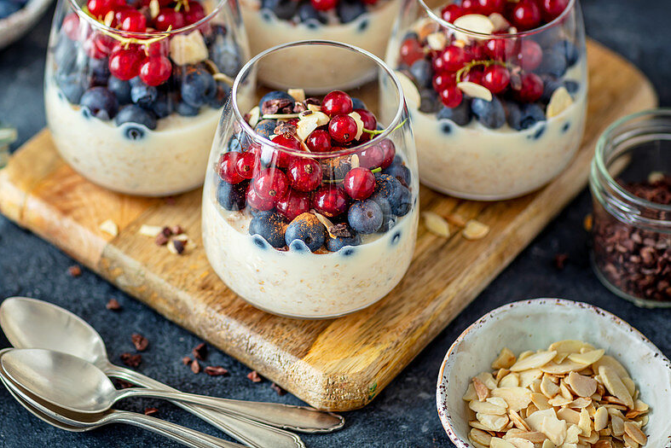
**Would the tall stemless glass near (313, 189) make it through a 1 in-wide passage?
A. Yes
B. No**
B

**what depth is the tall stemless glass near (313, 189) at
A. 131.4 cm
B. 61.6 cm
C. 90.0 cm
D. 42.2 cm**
B

